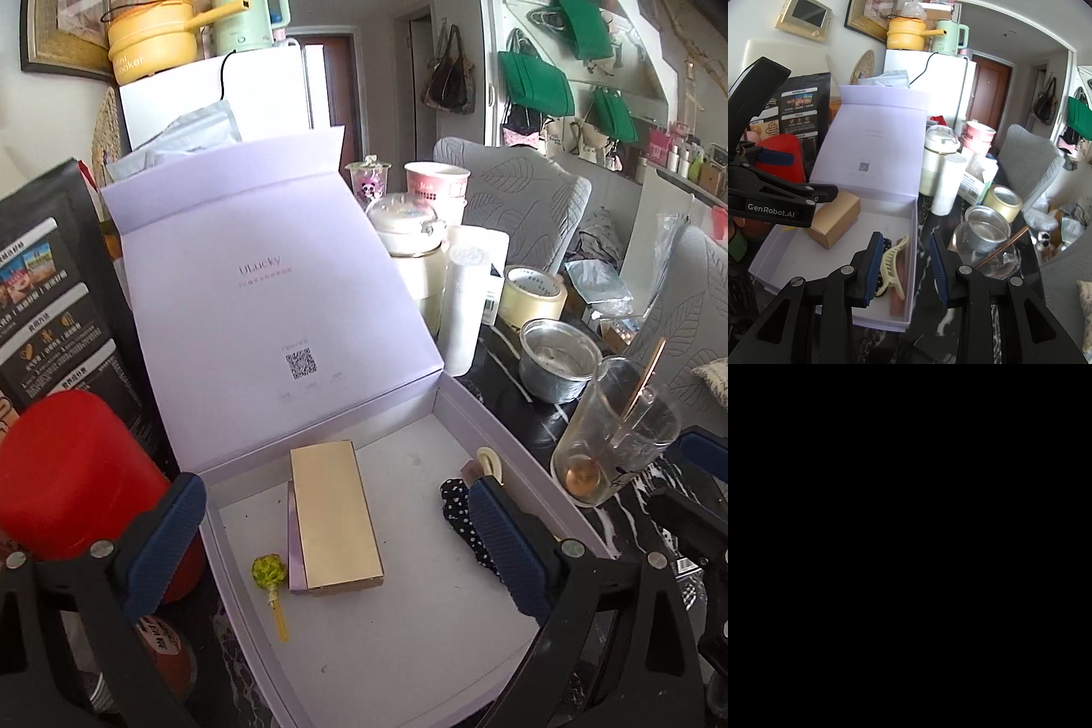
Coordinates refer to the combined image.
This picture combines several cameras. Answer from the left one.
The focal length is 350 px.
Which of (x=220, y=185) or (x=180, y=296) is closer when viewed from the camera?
(x=180, y=296)

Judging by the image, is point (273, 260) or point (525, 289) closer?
point (273, 260)

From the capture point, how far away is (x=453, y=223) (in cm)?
41.2

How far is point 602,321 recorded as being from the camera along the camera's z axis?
133.9 cm

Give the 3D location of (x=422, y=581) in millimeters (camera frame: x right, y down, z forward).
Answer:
(45, 152, 205)

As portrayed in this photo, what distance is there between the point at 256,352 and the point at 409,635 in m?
0.230

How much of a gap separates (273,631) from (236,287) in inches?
10.12

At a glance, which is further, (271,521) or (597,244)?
(597,244)

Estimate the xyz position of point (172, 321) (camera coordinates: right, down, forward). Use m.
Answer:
(-0.145, -0.035, 0.231)

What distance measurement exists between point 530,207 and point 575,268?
49.85 inches

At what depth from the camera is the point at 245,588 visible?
0.196 meters

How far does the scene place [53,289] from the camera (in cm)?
15.3

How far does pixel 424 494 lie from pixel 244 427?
14.9 centimetres

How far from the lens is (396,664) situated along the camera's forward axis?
160mm

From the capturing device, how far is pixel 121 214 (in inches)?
8.66

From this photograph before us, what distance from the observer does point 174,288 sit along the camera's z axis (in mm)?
238

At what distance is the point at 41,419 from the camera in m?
0.124
